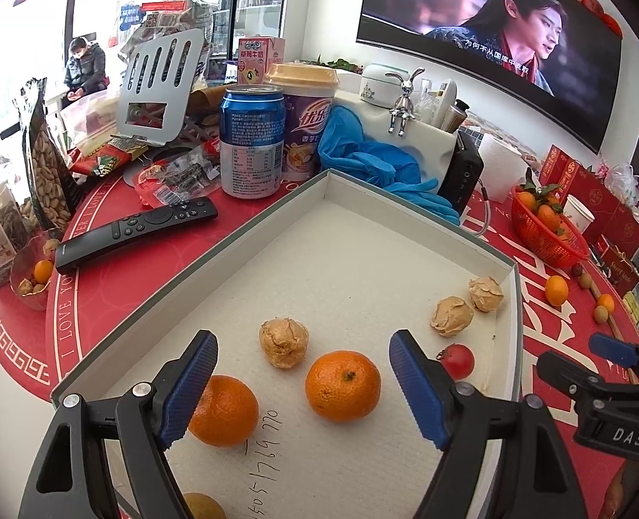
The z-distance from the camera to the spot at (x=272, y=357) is 13.9 centimeters.
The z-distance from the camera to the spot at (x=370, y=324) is 17.7 centimeters.
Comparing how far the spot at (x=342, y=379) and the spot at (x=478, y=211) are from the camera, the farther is the spot at (x=478, y=211).
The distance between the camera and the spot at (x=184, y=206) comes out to 22.0 centimeters.
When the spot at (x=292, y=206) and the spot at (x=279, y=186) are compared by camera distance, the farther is the spot at (x=279, y=186).
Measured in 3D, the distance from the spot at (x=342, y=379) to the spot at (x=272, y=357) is 4.4 centimeters.
